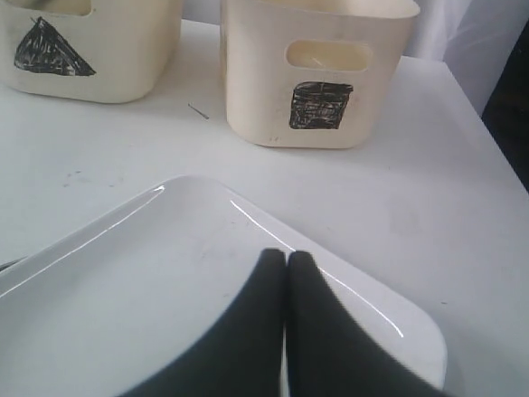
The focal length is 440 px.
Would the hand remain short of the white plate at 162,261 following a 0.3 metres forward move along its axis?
No.
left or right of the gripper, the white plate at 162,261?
Left.
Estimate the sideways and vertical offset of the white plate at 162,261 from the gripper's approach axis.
0.081 metres to the left, then 0.094 metres down.
